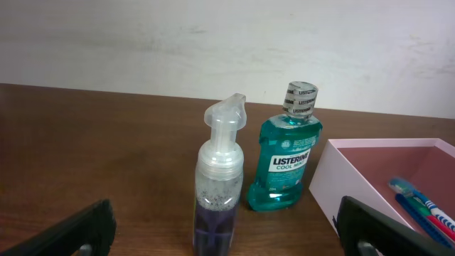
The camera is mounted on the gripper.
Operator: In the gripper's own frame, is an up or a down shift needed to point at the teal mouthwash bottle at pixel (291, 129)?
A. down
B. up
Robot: A
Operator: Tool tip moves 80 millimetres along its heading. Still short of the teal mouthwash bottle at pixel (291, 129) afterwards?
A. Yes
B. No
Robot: A
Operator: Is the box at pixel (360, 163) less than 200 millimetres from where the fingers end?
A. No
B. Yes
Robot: A
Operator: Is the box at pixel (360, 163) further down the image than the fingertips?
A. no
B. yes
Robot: A
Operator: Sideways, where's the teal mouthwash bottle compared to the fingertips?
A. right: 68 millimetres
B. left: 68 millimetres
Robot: A
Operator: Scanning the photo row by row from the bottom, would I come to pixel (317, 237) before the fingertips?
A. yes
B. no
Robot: A
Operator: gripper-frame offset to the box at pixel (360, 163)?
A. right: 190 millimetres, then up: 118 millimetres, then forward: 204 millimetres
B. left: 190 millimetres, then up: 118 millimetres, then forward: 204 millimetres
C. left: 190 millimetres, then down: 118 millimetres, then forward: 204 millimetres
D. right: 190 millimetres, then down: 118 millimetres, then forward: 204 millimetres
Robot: D
